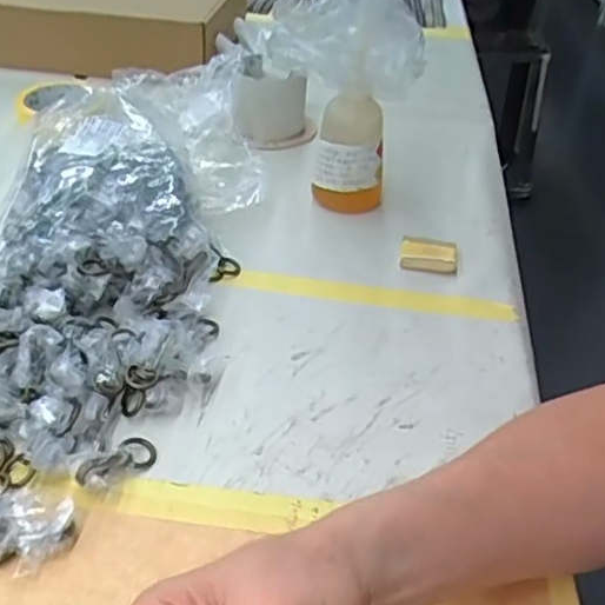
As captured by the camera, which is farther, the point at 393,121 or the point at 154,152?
the point at 393,121

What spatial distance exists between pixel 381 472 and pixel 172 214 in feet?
0.787

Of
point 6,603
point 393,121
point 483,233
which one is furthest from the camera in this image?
point 393,121

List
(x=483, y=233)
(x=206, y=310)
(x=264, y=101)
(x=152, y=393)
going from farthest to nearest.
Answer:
(x=264, y=101), (x=483, y=233), (x=206, y=310), (x=152, y=393)

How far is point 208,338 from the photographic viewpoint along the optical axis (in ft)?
1.649

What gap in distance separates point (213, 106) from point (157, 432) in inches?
15.03

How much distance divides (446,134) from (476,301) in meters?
0.321

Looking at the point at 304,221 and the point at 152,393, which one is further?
the point at 304,221

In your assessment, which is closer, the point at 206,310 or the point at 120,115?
the point at 206,310

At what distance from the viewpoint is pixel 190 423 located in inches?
17.46

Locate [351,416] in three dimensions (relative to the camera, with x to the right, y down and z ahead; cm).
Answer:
(3.1, 7.3, 45.5)

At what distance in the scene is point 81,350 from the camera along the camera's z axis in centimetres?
44.5

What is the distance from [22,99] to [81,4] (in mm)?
371

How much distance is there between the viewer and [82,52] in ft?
2.772

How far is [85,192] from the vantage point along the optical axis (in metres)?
0.541

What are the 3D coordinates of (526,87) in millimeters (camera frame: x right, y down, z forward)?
(791, -759, 2479)

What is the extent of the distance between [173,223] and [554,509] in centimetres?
31.7

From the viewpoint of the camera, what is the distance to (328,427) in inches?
17.53

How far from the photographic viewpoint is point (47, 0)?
1063 millimetres

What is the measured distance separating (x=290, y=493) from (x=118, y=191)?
0.271m

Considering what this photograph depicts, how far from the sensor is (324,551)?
26.3cm

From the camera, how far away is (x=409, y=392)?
47.2cm

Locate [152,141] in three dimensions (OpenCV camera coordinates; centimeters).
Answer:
(-12.7, -13.6, 58.5)
